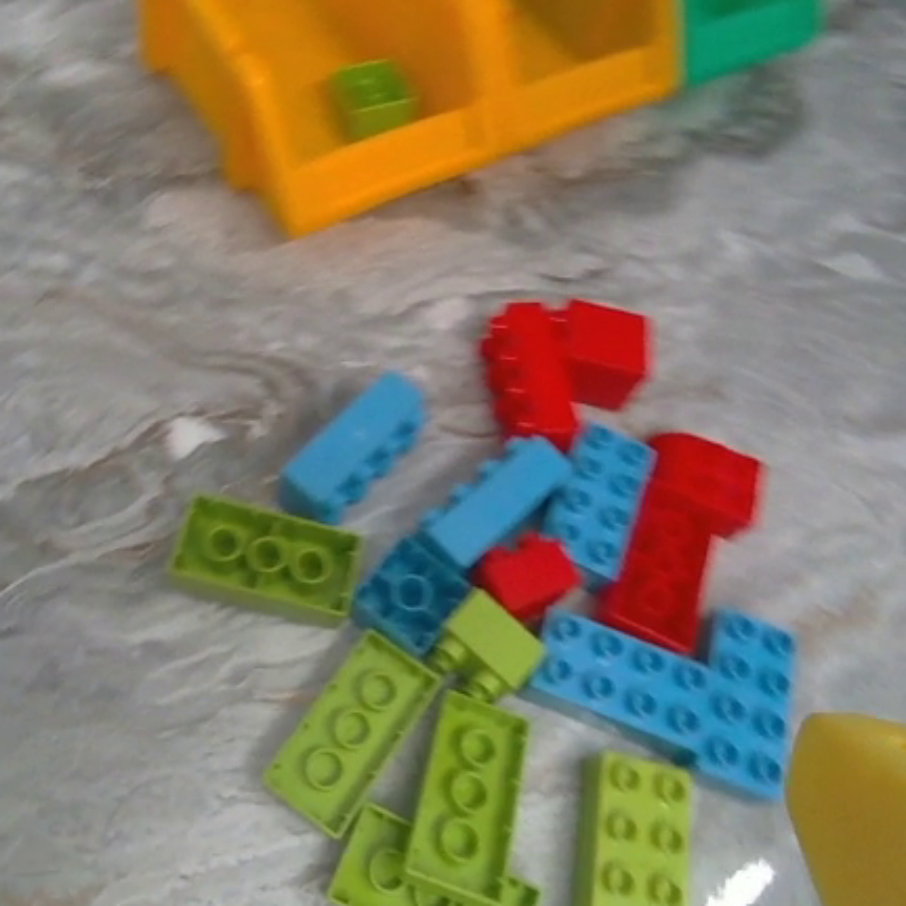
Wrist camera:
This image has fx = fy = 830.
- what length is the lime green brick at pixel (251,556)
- 6.5 centimeters
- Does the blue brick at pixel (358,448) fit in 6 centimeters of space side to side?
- yes
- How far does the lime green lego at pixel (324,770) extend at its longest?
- 6.3 centimeters
